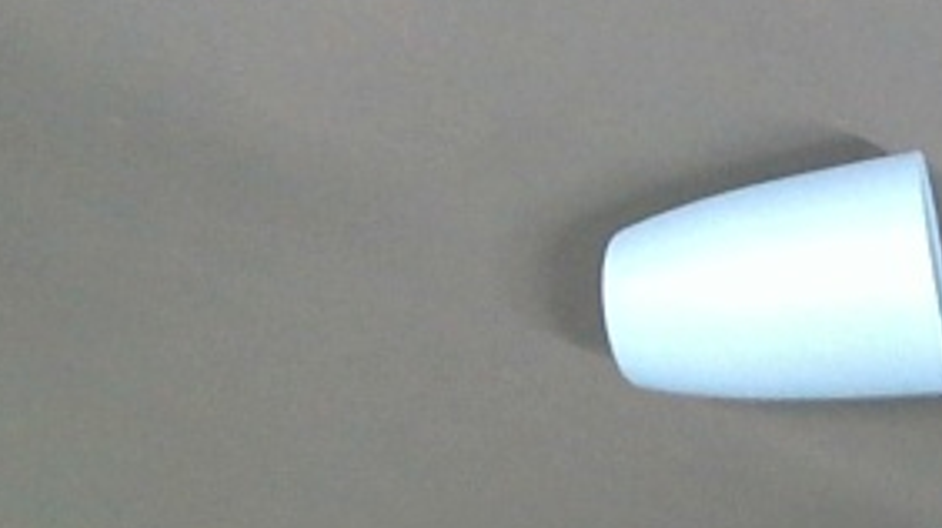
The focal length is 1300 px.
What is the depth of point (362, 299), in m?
0.48
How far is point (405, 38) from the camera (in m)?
0.46
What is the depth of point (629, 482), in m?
0.48
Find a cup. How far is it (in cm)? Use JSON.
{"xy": [793, 285], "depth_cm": 39.3}
